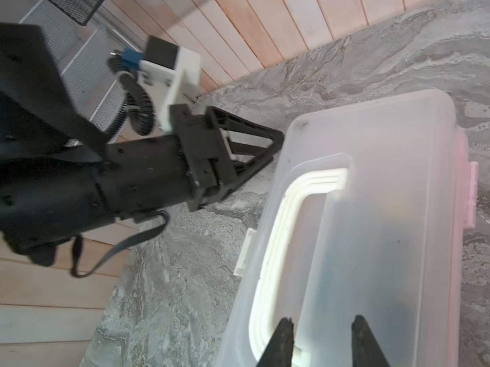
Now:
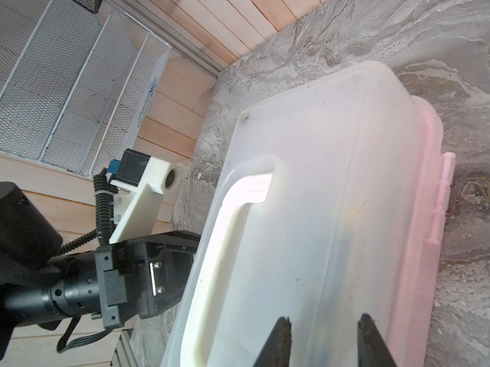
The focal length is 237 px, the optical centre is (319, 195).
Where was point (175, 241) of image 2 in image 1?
moved
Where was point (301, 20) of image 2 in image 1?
[292, 61]
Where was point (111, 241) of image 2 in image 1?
moved
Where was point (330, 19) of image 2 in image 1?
[322, 63]
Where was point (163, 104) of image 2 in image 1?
hidden
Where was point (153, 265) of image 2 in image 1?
moved
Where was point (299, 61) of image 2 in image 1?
[293, 94]
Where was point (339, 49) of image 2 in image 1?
[332, 88]
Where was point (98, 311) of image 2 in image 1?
moved
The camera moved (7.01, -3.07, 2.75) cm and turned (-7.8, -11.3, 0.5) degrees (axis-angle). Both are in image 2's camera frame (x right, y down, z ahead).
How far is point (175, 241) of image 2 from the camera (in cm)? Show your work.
Same point in image 1: it moved, so can't triangulate
Estimated depth ≈ 22.0 cm
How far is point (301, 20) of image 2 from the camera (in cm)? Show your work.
Same point in image 1: (292, 61)
Lens distortion: small, but non-square pixels can throw off triangulation
Estimated depth ≈ 45.3 cm
